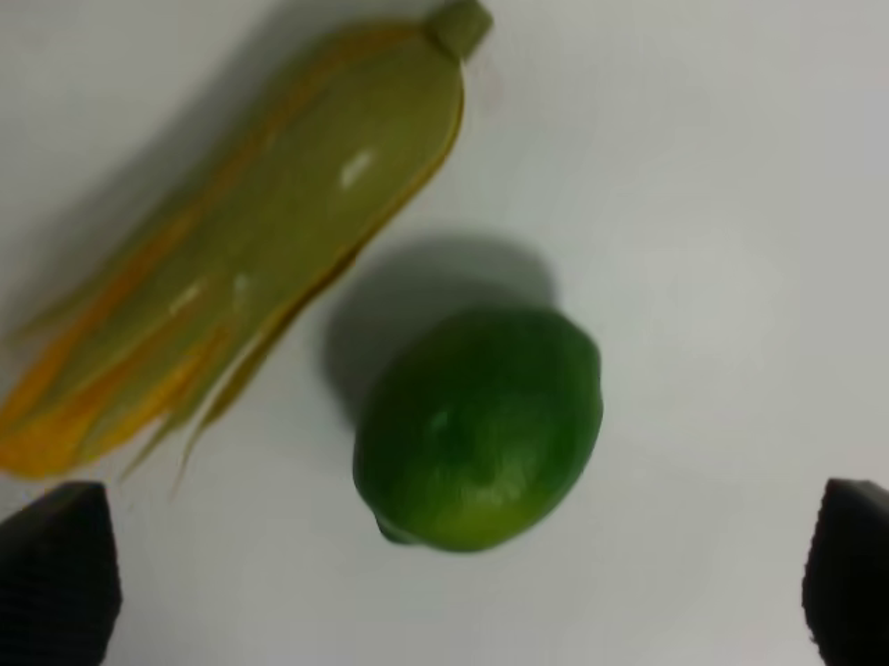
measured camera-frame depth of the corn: 22.1 cm
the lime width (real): 7.0 cm
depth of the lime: 22.4 cm
